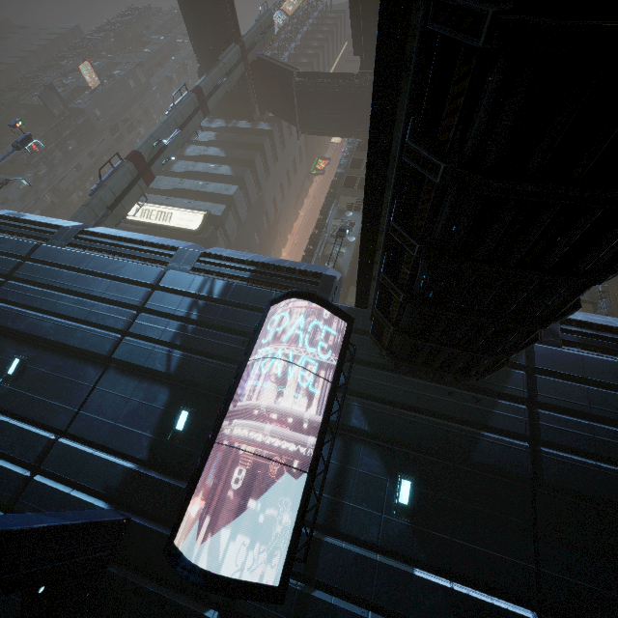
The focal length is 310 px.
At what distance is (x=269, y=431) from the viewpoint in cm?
828

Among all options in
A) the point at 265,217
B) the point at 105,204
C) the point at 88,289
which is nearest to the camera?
the point at 88,289

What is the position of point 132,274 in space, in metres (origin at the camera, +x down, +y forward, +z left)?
(-1.25, 11.31, 6.45)

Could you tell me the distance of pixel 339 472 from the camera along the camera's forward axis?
764 cm

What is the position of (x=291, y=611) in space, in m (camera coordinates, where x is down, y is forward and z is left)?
(6.11, 6.24, 0.36)

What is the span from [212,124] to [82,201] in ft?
78.4

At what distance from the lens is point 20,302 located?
11.1 meters

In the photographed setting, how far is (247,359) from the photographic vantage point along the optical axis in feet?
28.5

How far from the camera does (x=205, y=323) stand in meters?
10.0

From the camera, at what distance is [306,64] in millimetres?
46219

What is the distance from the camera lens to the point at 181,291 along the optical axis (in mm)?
10773

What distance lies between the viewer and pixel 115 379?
943 centimetres

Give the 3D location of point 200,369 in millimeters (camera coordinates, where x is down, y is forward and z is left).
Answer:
(1787, 9148, 3216)

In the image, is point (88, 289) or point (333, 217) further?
point (333, 217)

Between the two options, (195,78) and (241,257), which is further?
(195,78)

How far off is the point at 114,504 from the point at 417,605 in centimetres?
724

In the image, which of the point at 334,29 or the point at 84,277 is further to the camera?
the point at 334,29

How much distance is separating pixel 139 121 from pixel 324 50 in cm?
3226

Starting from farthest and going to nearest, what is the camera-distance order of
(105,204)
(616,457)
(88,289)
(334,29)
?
(334,29) → (105,204) → (88,289) → (616,457)

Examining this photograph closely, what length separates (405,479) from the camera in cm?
735

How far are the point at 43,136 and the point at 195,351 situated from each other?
51877 millimetres

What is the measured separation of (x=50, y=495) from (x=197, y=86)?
28.5m

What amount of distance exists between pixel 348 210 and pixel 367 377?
22.7 meters
